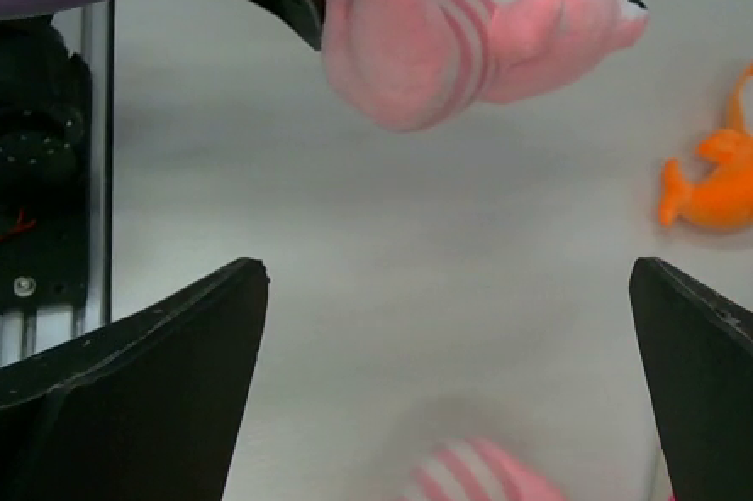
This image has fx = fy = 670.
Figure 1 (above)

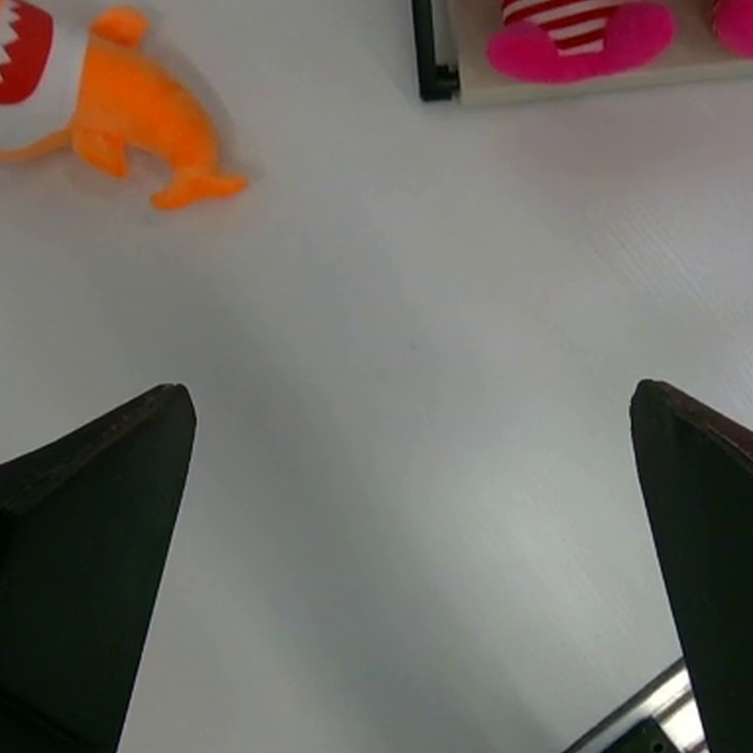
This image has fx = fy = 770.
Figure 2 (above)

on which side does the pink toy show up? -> Right.
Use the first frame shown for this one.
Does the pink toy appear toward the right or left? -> Right.
